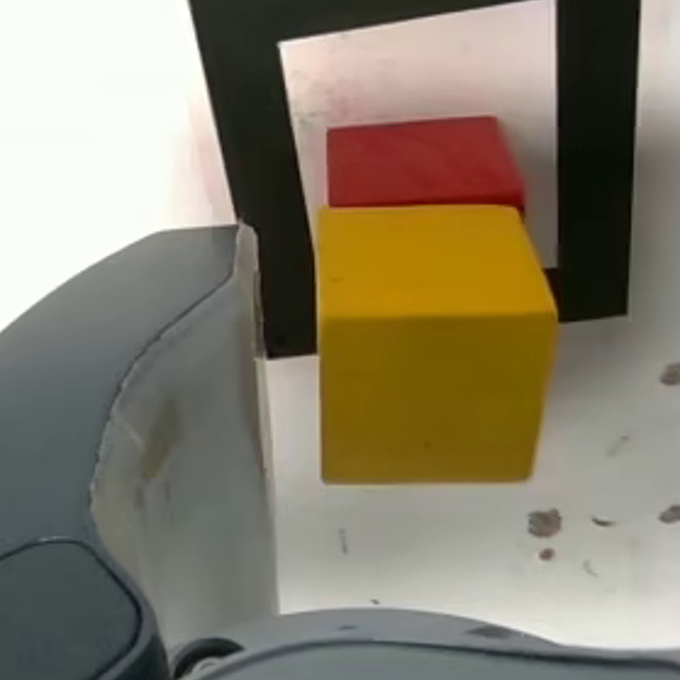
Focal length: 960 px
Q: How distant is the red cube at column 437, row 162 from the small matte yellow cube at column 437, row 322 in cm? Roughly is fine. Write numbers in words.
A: Six centimetres
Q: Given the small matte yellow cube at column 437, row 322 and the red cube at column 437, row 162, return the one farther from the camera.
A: The red cube
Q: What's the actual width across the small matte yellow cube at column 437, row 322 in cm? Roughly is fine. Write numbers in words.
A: Four centimetres
